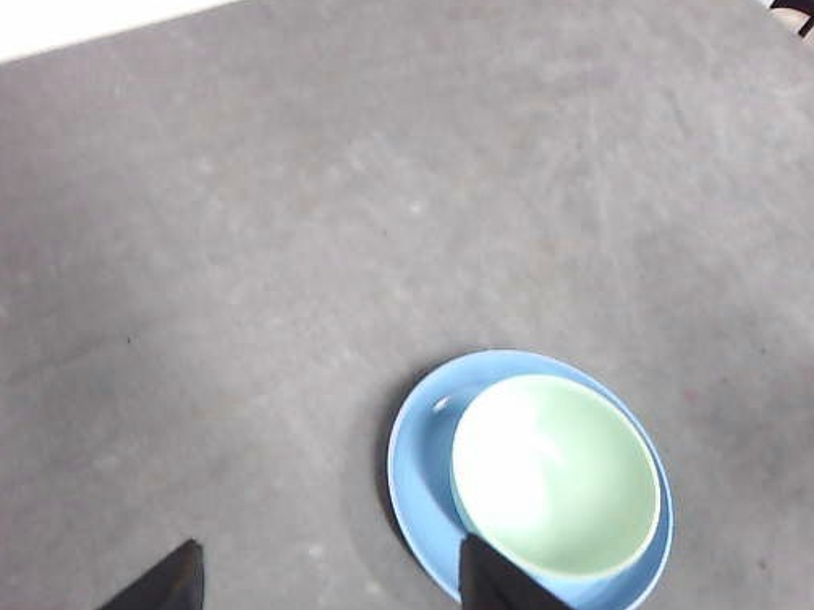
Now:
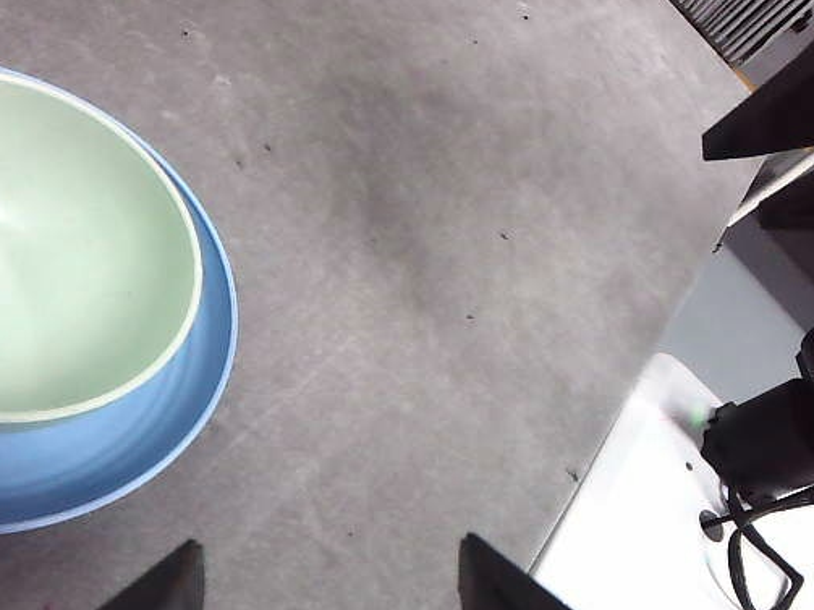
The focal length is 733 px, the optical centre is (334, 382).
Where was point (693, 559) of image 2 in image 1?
out of view
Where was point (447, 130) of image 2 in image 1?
[716, 455]
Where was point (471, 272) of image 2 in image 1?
[720, 606]
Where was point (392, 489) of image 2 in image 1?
out of view
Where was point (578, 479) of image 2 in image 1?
out of view
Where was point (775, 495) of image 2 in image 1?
out of view
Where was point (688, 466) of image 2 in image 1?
out of view
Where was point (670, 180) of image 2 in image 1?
out of view
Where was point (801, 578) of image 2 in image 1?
out of view
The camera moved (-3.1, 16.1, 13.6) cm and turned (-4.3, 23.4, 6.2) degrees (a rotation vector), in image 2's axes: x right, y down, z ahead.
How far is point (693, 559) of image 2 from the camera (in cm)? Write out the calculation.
In image 1: out of view, so can't triangulate
Depth ≈ 42.3 cm
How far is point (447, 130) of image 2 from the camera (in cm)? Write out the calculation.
In image 1: (716, 455)
Lens distortion: small
Without the rotation = (716, 455) rotated by (4.3, -23.4, -6.2) degrees = (389, 372)
Parallax in y = 372 - 130 = 242 px
Pixels from centre = 372 - 382 = -10 px
Depth = (focal length * move down - pixels from centre * move ahead) / parallax = (733 * 16.1 - (-10) * 13.6) / 242 = (11801.3 - (-136)) / 242 = 11937.3 / 242 = 49.3 cm
